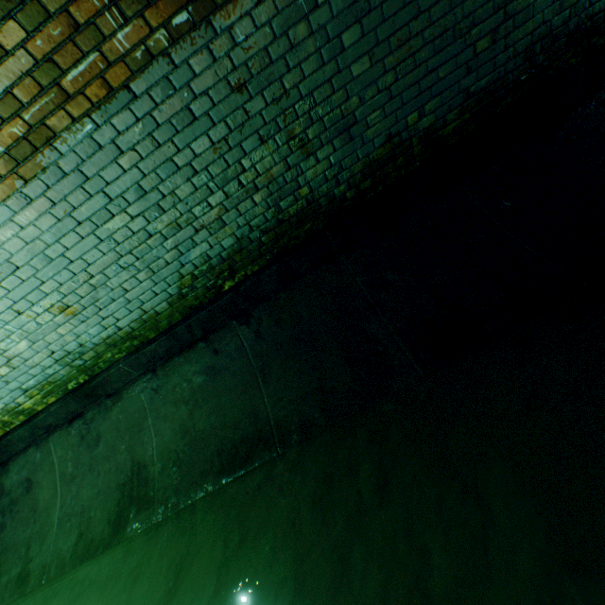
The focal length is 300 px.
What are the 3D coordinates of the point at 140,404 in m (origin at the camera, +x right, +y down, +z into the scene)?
(-1.69, 1.06, 3.16)

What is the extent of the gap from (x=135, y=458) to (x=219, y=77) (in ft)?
11.0

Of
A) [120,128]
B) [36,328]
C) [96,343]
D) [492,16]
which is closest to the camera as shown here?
[120,128]

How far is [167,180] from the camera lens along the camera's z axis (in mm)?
2264

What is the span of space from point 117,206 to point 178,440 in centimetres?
213

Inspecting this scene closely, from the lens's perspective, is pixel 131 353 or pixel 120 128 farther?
pixel 131 353

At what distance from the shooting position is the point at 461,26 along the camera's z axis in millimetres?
2182

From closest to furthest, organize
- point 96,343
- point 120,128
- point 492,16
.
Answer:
point 120,128, point 492,16, point 96,343

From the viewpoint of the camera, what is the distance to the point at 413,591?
1.67m

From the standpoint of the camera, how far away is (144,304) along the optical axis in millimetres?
2885

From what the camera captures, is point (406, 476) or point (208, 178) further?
point (208, 178)

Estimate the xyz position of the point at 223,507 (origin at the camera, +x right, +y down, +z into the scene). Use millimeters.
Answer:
(-644, 1670, 2469)

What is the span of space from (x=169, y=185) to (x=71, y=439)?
299 cm

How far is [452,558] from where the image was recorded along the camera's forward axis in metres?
1.68

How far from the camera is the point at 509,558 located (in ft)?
5.19

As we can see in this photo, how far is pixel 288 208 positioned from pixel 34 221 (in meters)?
1.90

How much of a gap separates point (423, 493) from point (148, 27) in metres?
3.23

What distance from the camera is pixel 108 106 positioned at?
6.22 feet

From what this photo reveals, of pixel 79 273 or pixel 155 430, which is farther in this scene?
pixel 155 430

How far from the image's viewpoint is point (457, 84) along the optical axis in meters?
2.43

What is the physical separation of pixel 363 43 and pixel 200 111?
3.96 feet

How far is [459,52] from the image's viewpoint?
2.28 metres

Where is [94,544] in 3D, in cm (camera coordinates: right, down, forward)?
(-185, 214, 268)
